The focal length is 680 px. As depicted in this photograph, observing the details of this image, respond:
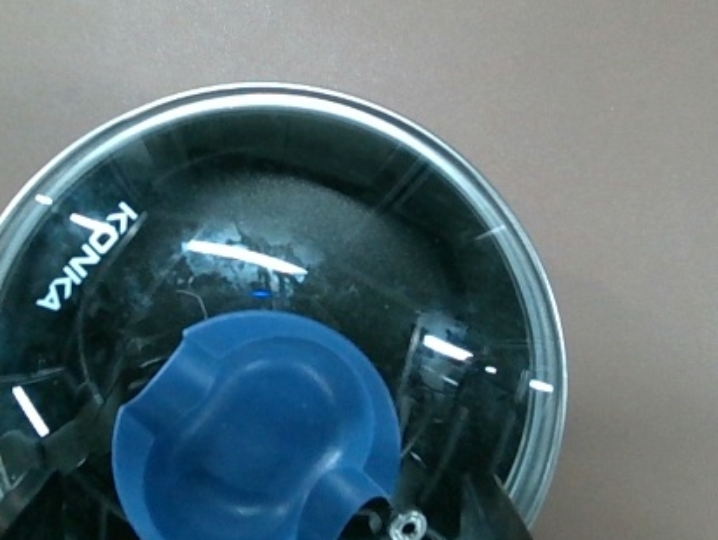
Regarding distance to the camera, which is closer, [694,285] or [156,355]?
[156,355]

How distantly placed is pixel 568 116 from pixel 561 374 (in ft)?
0.405

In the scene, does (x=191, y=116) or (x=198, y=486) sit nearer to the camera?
(x=198, y=486)

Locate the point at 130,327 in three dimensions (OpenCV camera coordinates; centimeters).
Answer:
(-6.1, 1.5, 17.6)

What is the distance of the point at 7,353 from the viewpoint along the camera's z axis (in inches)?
7.01

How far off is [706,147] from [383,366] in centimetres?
18.6

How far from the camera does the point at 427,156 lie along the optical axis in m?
0.187

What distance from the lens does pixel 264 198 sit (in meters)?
0.184

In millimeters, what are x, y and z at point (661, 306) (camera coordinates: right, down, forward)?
(126, 15, 295)

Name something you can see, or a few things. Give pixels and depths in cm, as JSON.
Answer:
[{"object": "blue knob", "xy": [252, 453], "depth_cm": 14.8}]

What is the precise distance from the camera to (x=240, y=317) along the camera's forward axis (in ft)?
0.468

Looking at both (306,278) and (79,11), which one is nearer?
(306,278)

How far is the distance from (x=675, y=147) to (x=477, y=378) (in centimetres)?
15.1

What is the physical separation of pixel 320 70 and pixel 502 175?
8.6 cm

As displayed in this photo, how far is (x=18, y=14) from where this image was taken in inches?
9.96

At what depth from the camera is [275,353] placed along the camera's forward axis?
5.70 inches

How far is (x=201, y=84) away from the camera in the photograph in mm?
264

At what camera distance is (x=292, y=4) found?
265 millimetres
